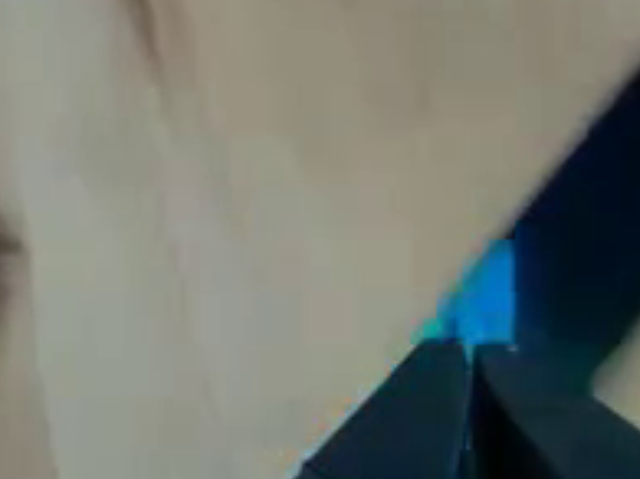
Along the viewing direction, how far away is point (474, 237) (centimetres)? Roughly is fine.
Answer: 14 centimetres
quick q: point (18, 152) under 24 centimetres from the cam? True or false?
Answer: true
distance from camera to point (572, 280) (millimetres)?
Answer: 133 millimetres
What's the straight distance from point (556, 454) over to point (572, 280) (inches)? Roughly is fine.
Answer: 2 inches
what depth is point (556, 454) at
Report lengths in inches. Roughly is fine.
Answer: 3 inches
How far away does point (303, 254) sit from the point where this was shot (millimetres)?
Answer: 142 millimetres
